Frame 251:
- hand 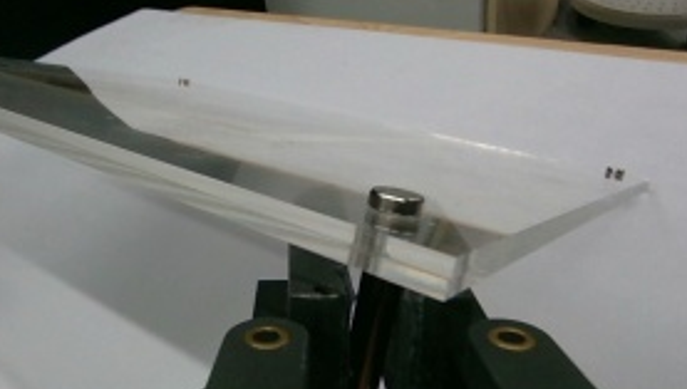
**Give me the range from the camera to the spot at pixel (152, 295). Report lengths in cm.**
24.4 centimeters

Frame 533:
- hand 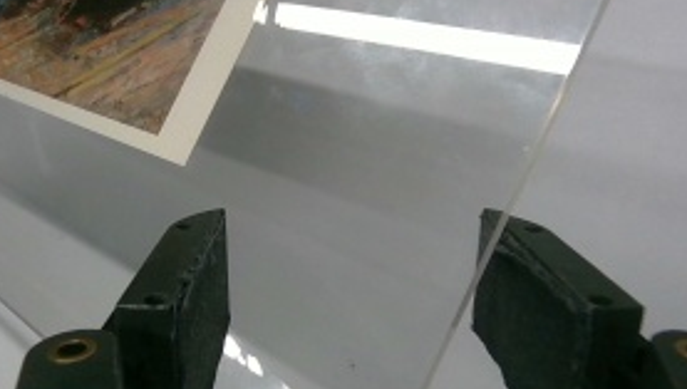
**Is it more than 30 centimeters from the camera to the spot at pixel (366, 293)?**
No

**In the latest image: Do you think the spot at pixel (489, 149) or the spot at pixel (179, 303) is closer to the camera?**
The spot at pixel (179, 303)

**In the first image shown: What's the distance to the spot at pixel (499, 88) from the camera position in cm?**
35.6 centimeters

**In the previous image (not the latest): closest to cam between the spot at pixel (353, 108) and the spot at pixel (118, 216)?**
The spot at pixel (118, 216)

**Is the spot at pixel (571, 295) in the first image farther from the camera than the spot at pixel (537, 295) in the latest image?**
Yes

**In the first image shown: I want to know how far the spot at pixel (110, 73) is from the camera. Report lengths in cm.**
47.1 centimeters

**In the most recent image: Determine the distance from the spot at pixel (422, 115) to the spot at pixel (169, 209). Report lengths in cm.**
11.2 centimeters

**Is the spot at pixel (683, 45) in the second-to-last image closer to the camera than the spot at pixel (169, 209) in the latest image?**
No

